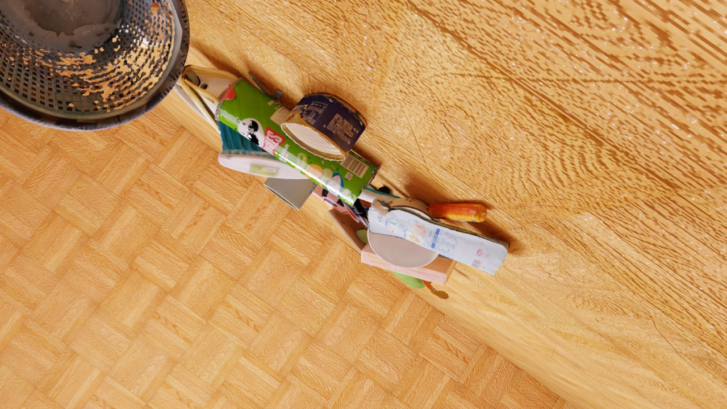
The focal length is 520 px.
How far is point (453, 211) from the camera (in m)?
0.65
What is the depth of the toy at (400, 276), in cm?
113.4
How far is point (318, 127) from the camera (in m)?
0.62
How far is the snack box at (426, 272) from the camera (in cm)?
93.0
